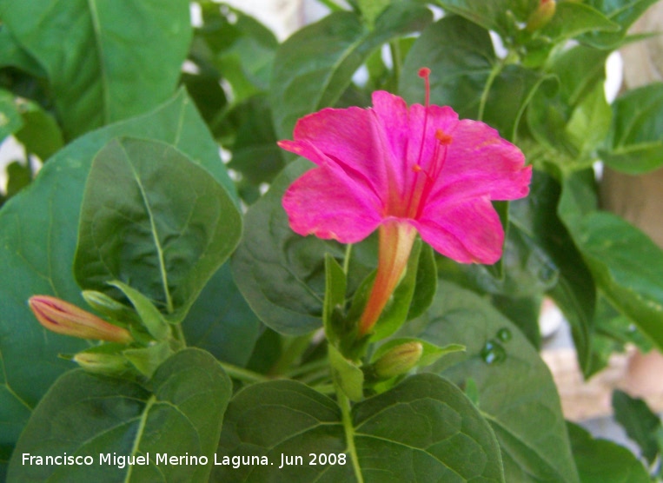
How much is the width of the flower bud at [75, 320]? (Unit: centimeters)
0.4
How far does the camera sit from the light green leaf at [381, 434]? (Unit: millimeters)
105
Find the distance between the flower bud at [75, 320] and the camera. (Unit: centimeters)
10.5
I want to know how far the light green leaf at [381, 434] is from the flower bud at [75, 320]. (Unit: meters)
0.043
